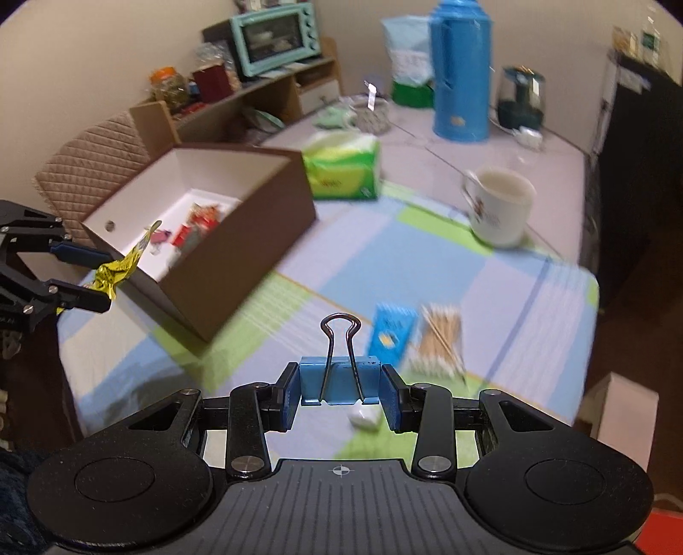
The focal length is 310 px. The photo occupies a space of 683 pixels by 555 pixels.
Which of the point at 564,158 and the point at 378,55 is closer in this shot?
the point at 564,158

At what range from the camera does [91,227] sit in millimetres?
437

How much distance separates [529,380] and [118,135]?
1.317 meters

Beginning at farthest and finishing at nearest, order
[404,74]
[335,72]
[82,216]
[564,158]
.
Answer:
[335,72] → [82,216] → [404,74] → [564,158]

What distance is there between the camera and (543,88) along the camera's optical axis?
0.514 metres

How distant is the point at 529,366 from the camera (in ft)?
0.967

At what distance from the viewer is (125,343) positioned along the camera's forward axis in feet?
1.256

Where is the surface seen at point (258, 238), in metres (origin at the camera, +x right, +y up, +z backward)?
(-0.096, 0.071, -0.375)

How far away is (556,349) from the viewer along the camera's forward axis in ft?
0.982

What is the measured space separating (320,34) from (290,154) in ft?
4.461

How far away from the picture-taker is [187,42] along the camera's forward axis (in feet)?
3.218

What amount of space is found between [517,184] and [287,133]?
59.4cm

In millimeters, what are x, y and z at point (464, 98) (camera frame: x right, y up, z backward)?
(261, 412, -533)

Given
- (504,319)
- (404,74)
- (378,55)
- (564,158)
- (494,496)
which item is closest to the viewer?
(494,496)

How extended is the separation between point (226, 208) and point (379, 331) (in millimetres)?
382

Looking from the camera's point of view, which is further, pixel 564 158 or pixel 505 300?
pixel 564 158

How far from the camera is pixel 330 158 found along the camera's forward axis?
0.469 meters

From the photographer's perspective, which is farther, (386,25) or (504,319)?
(386,25)

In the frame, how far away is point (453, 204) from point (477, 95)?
0.297m

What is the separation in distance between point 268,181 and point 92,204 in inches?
37.73

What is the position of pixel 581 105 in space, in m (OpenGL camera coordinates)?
(0.862, 0.678, -0.726)

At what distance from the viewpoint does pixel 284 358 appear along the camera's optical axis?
1.115 feet

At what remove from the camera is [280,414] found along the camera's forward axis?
0.092 m
